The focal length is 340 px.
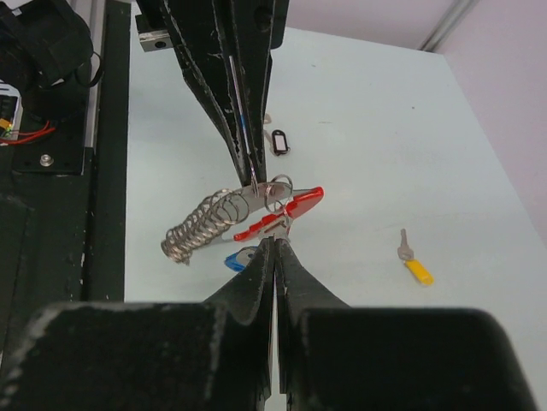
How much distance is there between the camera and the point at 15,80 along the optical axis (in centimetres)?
34.4

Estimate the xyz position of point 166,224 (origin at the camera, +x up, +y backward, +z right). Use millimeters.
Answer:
(-21, -413, -138)

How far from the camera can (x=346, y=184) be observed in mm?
527

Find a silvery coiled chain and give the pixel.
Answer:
(198, 228)

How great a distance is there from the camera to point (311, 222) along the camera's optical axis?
47.7 cm

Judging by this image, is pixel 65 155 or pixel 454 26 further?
pixel 454 26

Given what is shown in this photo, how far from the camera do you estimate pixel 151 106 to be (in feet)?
1.592

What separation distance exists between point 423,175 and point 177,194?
0.419m

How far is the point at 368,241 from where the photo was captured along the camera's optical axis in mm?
492

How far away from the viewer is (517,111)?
0.639 meters

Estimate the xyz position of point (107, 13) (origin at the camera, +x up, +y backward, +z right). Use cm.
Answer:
(32.1, -54.7, -28.2)

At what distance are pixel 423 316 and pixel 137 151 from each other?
46.9cm

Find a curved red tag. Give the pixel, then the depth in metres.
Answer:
[290,210], 0.206 metres

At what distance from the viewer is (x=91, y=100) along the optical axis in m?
0.459

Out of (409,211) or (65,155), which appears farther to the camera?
(409,211)

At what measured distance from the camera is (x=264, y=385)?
0.075 metres

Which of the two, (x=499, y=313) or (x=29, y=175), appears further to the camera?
(x=499, y=313)

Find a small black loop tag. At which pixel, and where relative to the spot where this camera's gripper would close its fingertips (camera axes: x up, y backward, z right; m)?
(279,141), offset (0.118, -0.368, 0.005)

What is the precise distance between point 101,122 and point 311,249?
1.103ft

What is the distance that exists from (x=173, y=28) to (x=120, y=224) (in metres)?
0.311
